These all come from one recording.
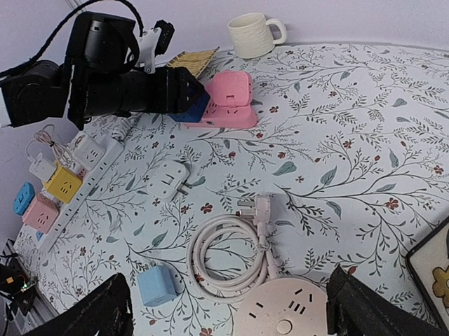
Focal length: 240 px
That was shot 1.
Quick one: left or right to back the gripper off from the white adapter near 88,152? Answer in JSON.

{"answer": "right"}

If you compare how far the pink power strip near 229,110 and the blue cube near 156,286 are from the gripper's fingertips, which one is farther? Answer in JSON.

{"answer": "pink power strip"}

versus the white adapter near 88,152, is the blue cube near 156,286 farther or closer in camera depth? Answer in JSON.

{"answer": "closer"}

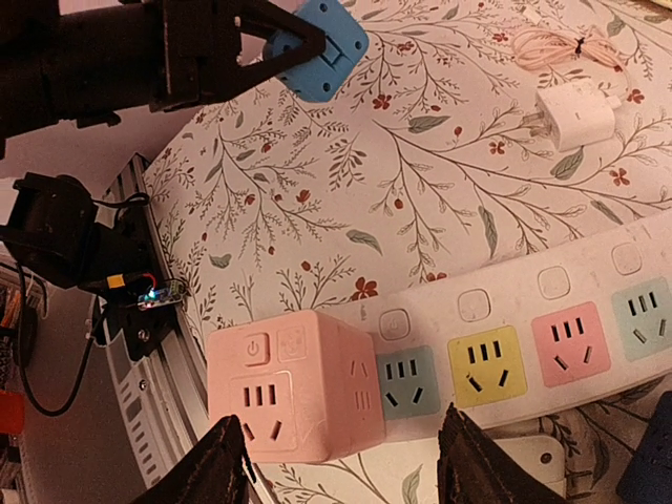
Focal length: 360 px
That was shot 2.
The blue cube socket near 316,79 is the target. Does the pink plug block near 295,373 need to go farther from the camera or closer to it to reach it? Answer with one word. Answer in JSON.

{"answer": "farther"}

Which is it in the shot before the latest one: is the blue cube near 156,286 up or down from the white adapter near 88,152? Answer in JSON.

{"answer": "down"}

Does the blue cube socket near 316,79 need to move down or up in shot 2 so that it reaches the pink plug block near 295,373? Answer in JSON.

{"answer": "down"}

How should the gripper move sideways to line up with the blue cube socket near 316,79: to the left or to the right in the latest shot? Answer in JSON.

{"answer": "left"}

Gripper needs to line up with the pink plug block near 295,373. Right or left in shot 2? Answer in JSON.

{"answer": "left"}

